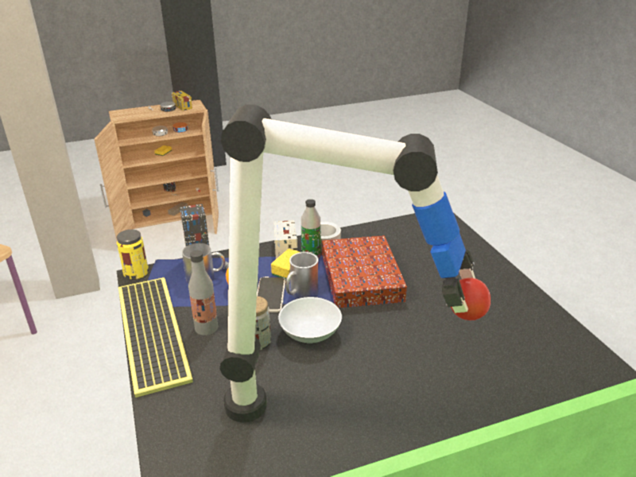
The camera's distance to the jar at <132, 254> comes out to 1.67m.
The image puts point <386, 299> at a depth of 1.61m.
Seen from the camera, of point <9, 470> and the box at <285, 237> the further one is point <9, 470>.
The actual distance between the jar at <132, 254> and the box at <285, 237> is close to 0.44m.
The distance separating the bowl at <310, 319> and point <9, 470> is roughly 1.37m.
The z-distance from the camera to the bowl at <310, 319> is 1.55m.
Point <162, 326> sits 1.52m from the camera.
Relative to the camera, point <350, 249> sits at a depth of 1.75m.
